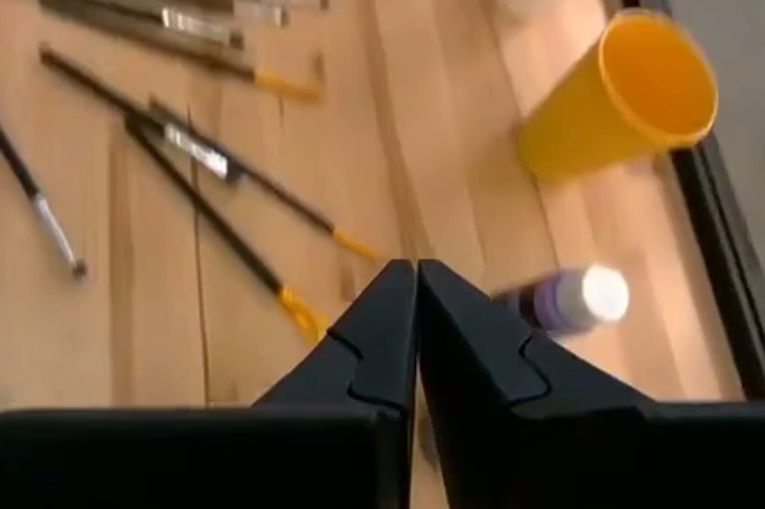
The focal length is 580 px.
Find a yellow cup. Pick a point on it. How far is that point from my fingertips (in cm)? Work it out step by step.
Where the fingertips would meet: at (428, 289), depth ≈ 10.9 cm
Yellow cup: at (592, 134), depth ≈ 34.7 cm
Forward = object depth - fingertip depth = 34.7 - 10.9 = 23.8 cm
Right of the fingertips ≈ 12.1 cm
Down from the fingertips ≈ -5.2 cm
Distance = sqrt(forward^2 + right^2 + down^2) = sqrt(23.8^2 + 12.1^2 + (-5.2)^2) = 27.2 cm
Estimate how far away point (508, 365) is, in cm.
6.6
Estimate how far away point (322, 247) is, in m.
0.343
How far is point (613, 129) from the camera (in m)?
0.331
